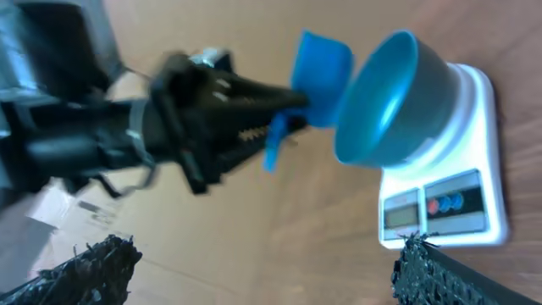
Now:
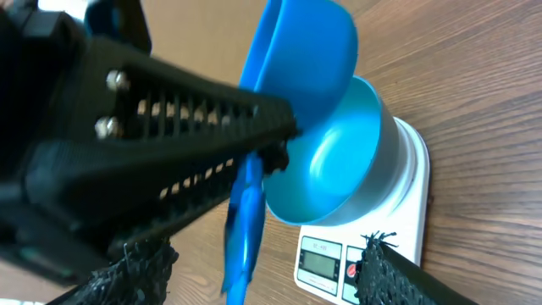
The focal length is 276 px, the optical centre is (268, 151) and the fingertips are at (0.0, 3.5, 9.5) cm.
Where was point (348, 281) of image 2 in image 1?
[433, 216]
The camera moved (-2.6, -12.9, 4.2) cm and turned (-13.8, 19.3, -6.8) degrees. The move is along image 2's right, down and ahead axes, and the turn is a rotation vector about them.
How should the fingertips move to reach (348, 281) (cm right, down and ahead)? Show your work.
Same point in image 1: (433, 216)
Lens distortion: small
Corrected for the turn = (433, 216) rotated by (13.8, -19.3, 6.8) degrees = (318, 155)
Shift in y = 155 − 281 = -126 px
Pixels from centre = 155 − 151 = 4 px
Depth = (focal length × move down − pixels from centre × move ahead) ÷ shift = (276 × (-12.9) − 4 × 4.2) ÷ (-126) = (-3560.4 − 16.8) ÷ (-126) = -3577.2 ÷ (-126) = 28.4 cm
Right of the camera = (x − centre x) × depth ÷ focal length = (348 − 268) × 28.4 ÷ 276 = 8.2 cm
Down from the camera = (y − centre y) × depth ÷ focal length = (281 − 151) × 28.4 ÷ 276 = 13.4 cm
Offset = (right, down, depth) − fingertips = (8.2, 13.4, 28.4) − (0.0, 3.5, 9.5) = (8.2, 9.9, 18.9) cm
Would the fingertips close on that exact spot? no
